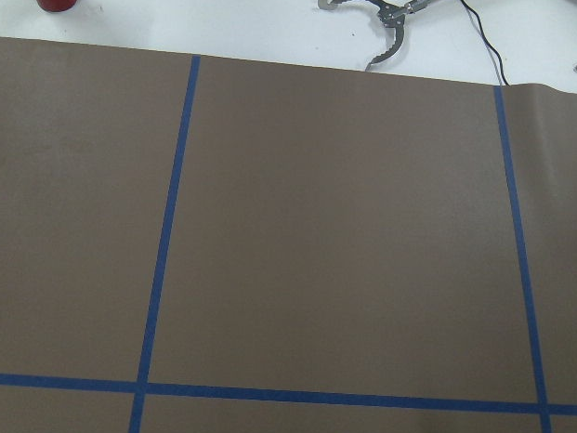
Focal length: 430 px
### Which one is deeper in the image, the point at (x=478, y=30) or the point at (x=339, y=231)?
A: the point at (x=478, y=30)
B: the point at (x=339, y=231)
A: the point at (x=478, y=30)

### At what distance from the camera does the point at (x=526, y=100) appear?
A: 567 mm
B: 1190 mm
A: 567 mm

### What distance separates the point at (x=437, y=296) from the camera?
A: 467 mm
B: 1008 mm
A: 467 mm

